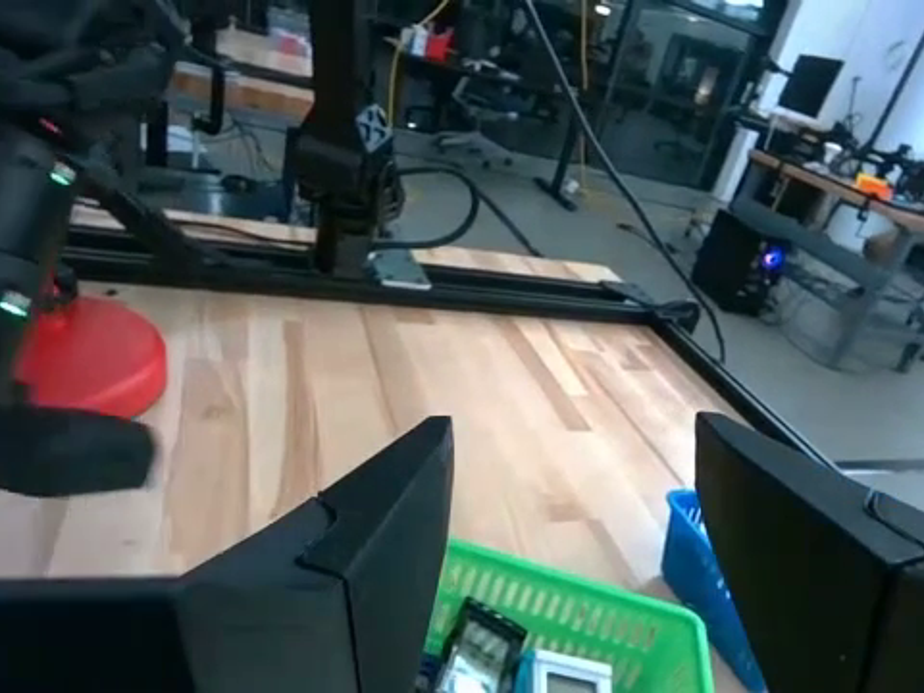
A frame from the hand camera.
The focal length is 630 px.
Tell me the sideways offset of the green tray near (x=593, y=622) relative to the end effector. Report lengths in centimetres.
2.0 cm right
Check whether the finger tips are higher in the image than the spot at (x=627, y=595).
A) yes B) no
A) yes
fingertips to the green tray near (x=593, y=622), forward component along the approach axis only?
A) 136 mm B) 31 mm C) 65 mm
A) 136 mm
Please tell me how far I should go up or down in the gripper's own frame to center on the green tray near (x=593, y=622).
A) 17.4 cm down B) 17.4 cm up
A) 17.4 cm down
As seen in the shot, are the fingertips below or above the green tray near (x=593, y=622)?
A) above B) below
A) above
